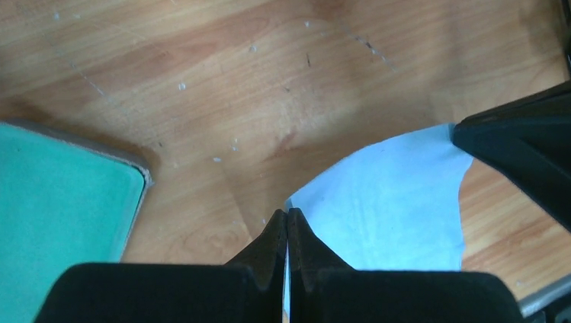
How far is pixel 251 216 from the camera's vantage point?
0.187m

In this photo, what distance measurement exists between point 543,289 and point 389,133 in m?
0.216

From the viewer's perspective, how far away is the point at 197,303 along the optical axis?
3.1 centimetres

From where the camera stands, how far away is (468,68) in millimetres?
195

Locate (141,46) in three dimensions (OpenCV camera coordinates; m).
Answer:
(-0.066, -0.052, 0.152)

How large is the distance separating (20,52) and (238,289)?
164 millimetres

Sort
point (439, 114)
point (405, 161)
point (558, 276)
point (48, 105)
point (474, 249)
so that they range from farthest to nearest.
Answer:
point (558, 276), point (474, 249), point (439, 114), point (405, 161), point (48, 105)

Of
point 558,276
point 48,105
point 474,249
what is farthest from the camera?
point 558,276

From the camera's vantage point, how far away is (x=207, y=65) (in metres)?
0.161

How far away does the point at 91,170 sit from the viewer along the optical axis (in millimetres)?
159

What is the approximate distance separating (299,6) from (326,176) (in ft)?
0.278

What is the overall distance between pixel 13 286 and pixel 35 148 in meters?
0.075

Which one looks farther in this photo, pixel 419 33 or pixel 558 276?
pixel 558 276

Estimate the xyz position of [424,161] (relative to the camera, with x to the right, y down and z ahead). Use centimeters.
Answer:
(7.5, 0.0, 17.6)

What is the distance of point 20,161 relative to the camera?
15.1 cm

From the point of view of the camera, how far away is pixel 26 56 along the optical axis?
143 millimetres

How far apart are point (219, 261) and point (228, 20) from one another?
12.9cm

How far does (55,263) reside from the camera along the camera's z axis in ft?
0.547

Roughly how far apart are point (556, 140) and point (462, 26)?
0.321 feet

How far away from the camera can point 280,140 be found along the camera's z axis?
0.179 meters

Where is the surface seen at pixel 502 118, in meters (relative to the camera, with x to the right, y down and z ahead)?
(0.091, -0.018, 0.136)

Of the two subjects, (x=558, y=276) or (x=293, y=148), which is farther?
(x=558, y=276)
